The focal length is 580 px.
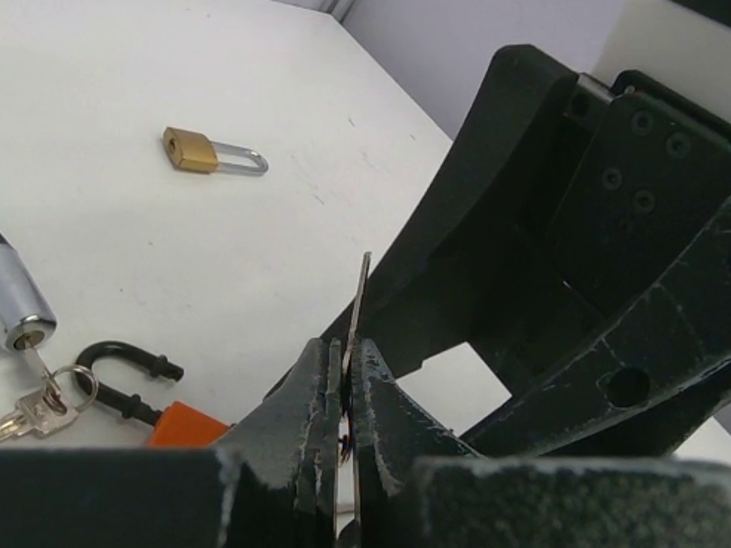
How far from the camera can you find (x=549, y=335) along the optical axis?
172 mm

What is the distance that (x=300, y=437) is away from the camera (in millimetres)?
83

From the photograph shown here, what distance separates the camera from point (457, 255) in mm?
163

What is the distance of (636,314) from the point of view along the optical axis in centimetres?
12.2

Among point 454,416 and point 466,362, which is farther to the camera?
point 466,362

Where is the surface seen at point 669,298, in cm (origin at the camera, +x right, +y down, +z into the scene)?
(6.1, 0.5, 11.9)

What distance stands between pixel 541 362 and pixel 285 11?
0.581 meters

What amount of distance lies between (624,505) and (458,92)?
0.711 metres

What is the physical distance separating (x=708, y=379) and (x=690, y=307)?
0.021 meters

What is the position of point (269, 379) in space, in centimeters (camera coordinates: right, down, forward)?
(-4.8, 5.3, 28.7)

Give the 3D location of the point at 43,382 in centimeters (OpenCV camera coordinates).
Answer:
(-12.3, 4.2, 21.6)

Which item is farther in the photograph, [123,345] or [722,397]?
[123,345]

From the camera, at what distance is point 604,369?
0.125 metres

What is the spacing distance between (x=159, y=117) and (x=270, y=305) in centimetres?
15.7

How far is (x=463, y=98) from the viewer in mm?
697

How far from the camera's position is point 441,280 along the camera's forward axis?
166 mm

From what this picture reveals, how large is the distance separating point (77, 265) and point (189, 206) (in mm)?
86

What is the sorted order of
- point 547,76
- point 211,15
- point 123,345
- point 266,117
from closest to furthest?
point 547,76
point 123,345
point 266,117
point 211,15

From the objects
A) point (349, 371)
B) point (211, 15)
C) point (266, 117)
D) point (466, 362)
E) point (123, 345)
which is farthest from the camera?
point (211, 15)

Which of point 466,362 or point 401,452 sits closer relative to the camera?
point 401,452

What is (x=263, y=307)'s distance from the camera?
31.7 centimetres

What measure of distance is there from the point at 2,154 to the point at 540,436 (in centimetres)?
28.5

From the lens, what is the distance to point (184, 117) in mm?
395
